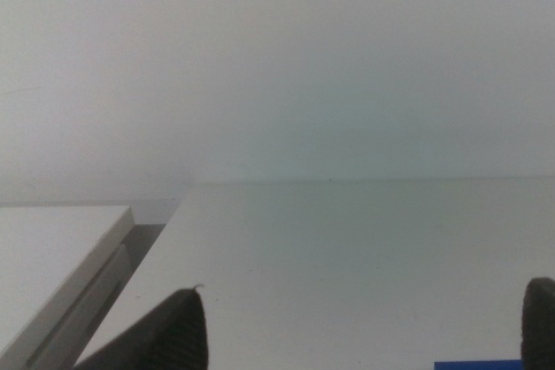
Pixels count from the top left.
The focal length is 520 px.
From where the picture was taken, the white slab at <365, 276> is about 47.0 cm away.
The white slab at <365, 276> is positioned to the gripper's right.
